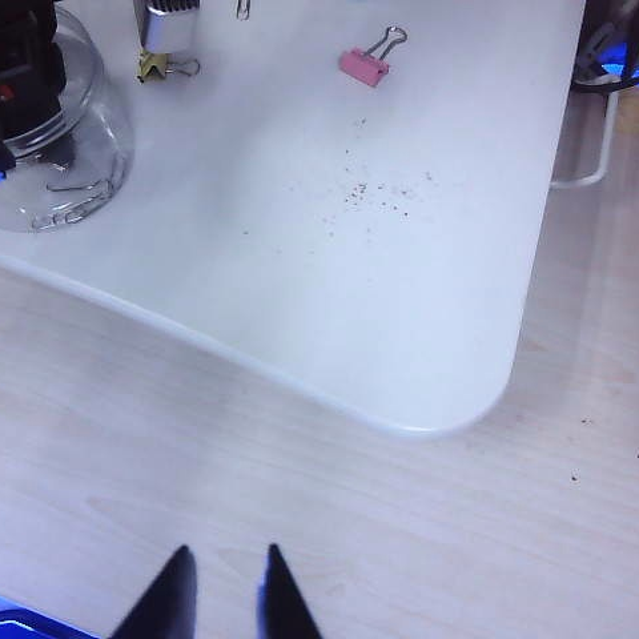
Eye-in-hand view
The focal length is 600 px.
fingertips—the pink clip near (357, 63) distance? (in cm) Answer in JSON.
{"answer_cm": 33.0}
